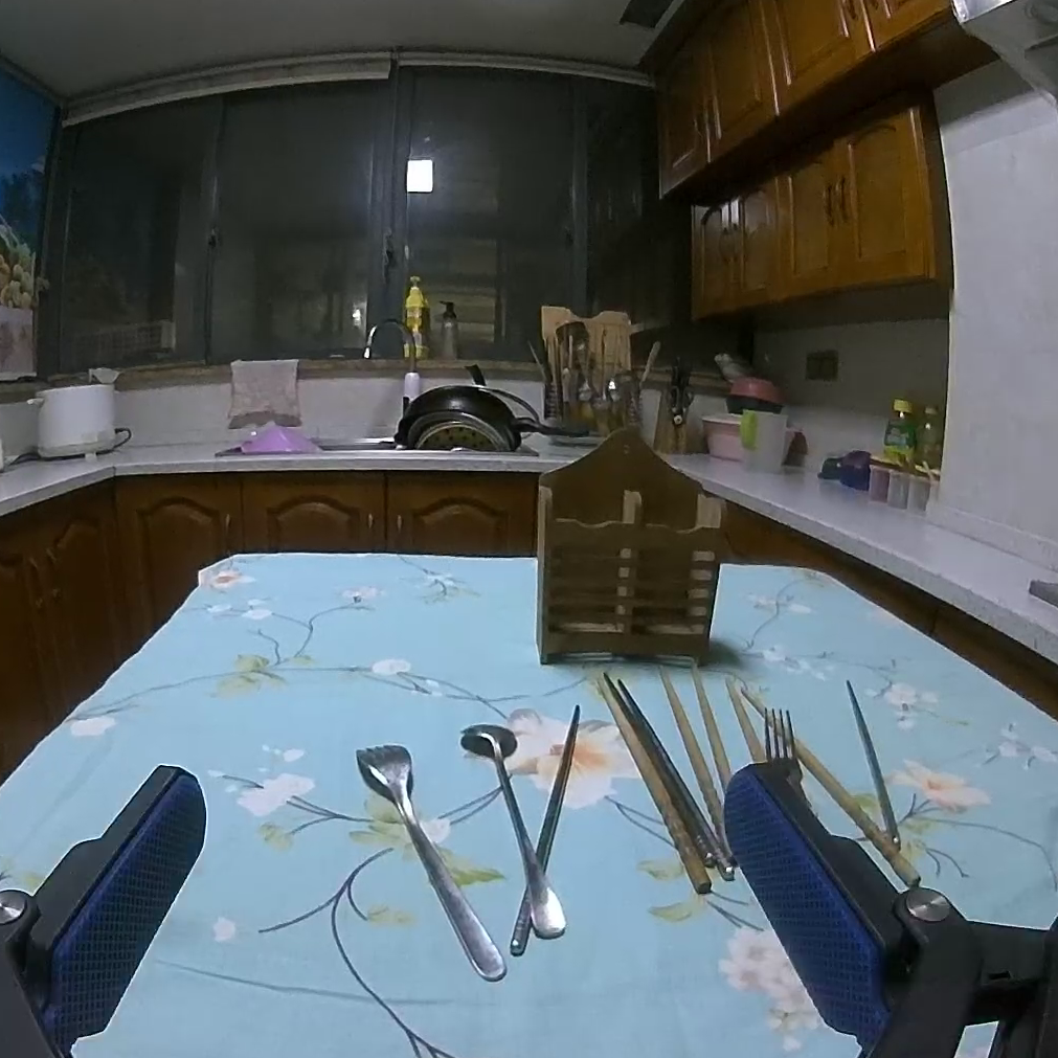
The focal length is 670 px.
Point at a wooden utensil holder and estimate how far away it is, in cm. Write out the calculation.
Pixel: (626, 534)
Endpoints: (538, 545), (721, 545)
Size in pixels = 721 - 538 = 183 px
True size ≈ 14.4 cm
Depth = focal length * true size / size in pixels = 670 * 14.4 / 183 = 52.7 cm
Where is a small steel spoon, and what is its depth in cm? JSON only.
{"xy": [493, 741], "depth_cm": 41.1}
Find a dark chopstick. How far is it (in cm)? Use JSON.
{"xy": [562, 779], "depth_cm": 37.1}
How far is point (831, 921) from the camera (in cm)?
7.1
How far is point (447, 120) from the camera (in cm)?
186.3
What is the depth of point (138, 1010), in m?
0.191
